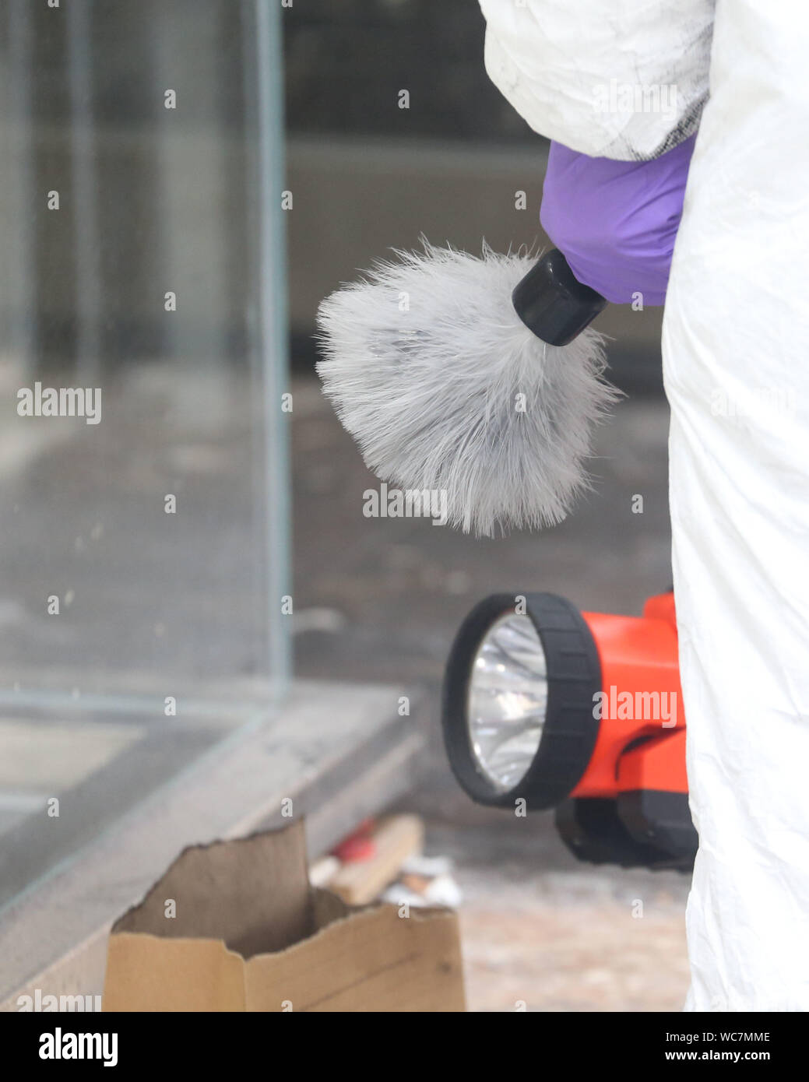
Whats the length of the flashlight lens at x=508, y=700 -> That's around 10.8 cm.
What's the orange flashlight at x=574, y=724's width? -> 14.9 cm wide.
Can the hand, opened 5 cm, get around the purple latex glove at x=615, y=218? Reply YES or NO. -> NO
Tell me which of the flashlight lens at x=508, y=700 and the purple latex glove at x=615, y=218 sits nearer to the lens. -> the purple latex glove
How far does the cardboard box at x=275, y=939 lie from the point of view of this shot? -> It's 128.4 cm away.
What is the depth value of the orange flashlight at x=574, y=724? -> Roughly 102.7 cm.
